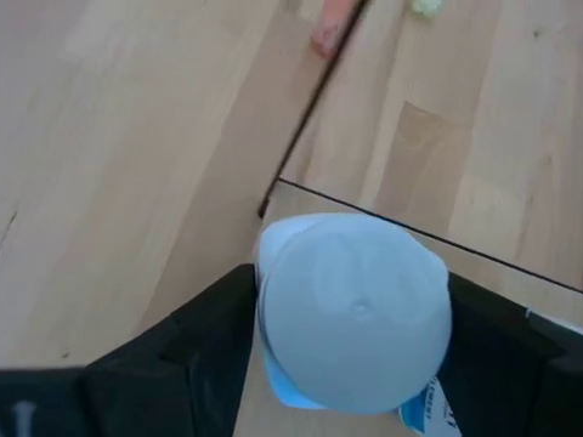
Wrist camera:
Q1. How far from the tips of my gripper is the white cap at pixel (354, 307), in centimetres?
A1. 2.3 cm

